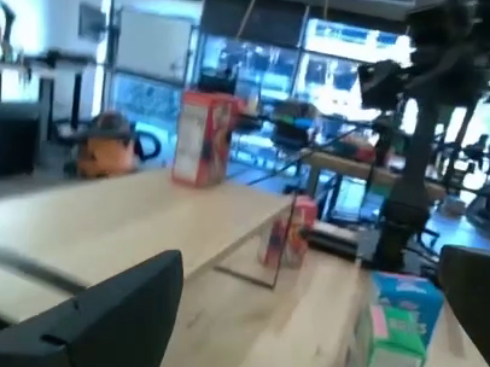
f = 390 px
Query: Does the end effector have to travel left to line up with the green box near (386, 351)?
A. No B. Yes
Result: A. No
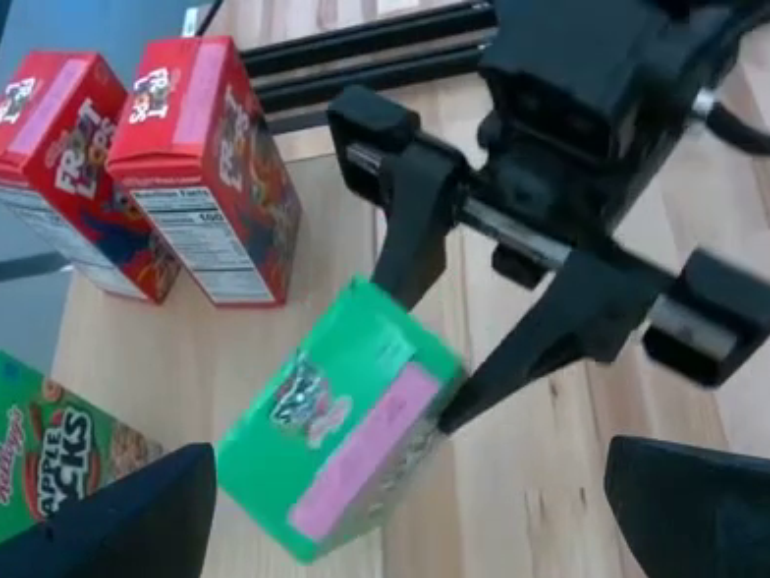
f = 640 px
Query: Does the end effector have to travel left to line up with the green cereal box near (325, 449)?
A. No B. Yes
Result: B. Yes
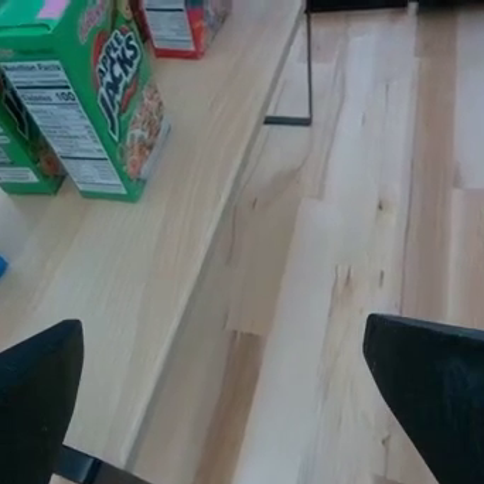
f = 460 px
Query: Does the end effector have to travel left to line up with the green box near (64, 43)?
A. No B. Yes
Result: B. Yes
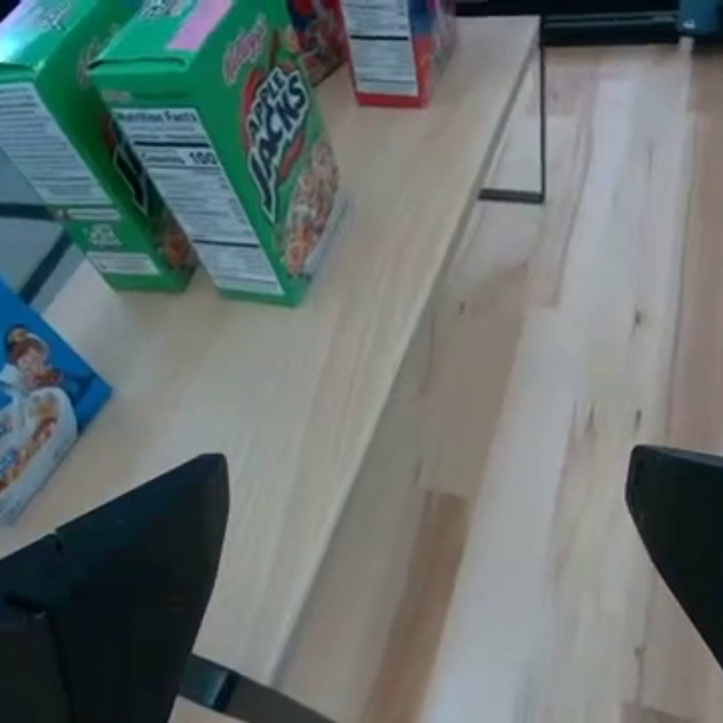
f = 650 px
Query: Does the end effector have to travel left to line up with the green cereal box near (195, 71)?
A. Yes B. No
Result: A. Yes
